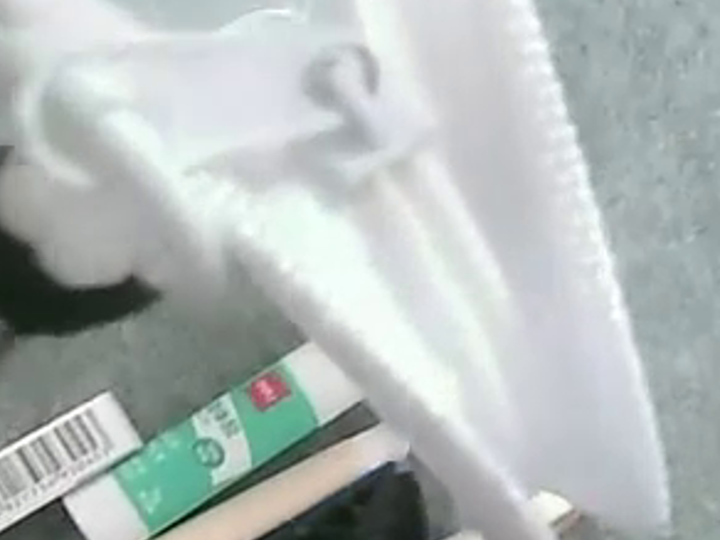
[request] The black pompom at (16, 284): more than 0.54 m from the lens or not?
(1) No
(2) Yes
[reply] 1
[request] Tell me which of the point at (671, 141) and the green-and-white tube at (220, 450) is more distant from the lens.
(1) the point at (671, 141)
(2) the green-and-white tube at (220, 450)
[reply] 1
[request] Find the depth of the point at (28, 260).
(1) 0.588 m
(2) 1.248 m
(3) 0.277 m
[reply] 3
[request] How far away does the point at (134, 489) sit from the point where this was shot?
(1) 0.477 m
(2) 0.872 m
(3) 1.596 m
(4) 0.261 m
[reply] 4
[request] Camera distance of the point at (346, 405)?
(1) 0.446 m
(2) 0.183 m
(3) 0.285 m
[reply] 3
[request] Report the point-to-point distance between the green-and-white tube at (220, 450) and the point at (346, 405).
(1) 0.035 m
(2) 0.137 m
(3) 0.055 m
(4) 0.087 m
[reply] 1
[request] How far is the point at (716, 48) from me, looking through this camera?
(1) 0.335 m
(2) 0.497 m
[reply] 1
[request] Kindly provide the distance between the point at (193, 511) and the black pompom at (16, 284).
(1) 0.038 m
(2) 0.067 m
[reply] 2
